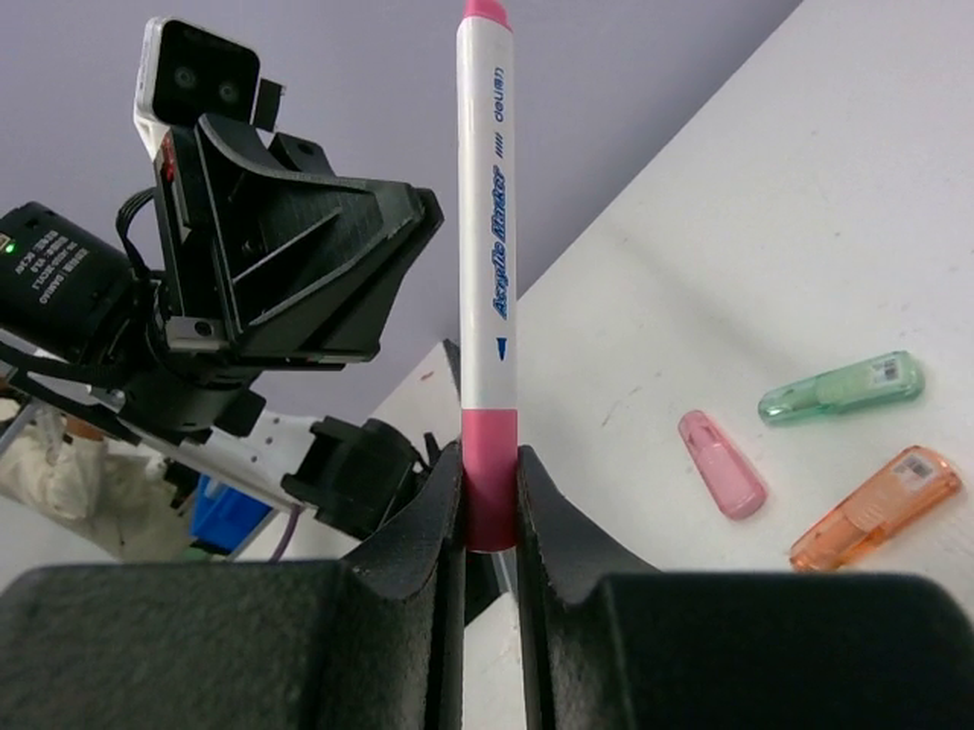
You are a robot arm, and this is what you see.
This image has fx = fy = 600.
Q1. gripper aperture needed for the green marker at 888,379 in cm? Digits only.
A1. 2.4

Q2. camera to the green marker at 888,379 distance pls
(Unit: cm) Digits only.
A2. 30.9

